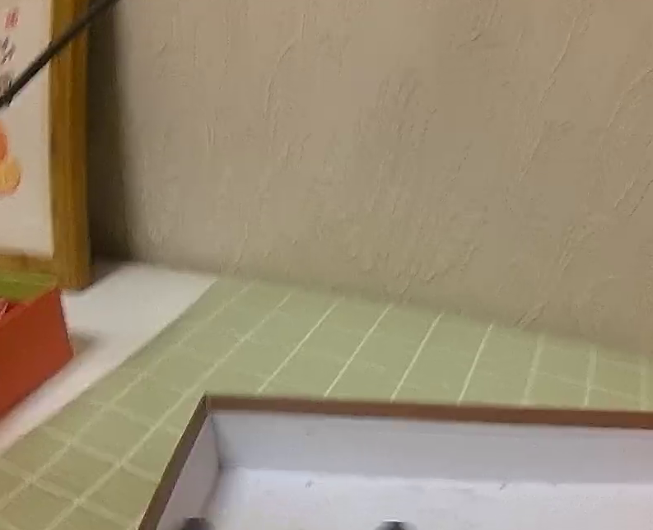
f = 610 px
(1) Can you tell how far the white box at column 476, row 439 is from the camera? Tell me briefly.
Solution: Close to 10.9 inches.
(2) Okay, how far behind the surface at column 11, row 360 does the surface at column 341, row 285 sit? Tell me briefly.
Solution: 6.6 inches farther.
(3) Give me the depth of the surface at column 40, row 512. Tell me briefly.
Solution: 10.5 inches from the camera.
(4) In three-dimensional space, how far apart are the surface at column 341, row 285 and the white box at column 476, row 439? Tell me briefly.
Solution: The distance is about 10.1 inches.
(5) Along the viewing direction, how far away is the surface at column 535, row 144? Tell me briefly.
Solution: I'd estimate 16.5 inches.
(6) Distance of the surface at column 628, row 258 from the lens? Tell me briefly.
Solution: 16.3 inches.
